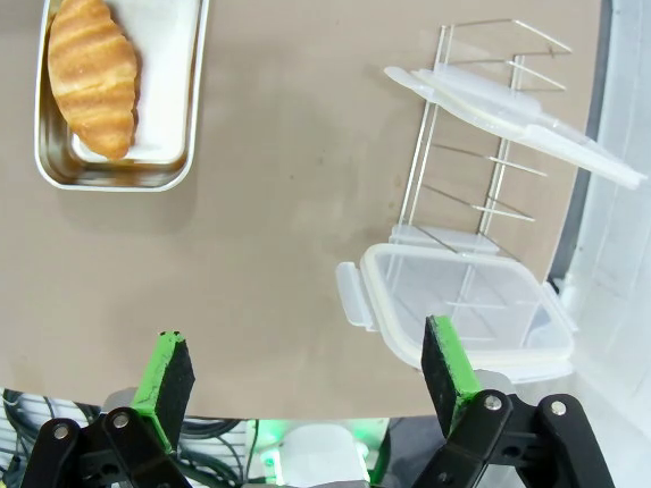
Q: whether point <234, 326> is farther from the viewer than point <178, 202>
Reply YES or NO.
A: YES
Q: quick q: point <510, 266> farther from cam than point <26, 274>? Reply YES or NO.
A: YES
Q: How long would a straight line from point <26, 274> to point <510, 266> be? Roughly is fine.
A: 493 millimetres
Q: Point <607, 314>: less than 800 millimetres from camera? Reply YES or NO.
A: NO
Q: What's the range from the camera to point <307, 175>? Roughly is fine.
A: 358 millimetres
